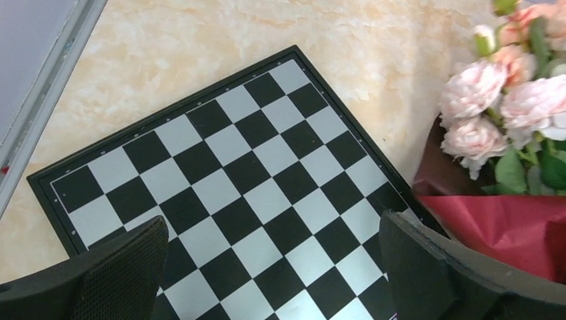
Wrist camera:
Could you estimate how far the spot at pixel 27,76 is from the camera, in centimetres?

40.7 centimetres

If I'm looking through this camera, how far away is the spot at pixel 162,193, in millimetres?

345 millimetres

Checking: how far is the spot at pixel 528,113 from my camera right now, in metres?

0.341 metres

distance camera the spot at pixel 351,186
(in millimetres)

383 millimetres

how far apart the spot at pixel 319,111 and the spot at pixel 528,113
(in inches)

7.9 inches

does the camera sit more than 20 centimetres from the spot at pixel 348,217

yep

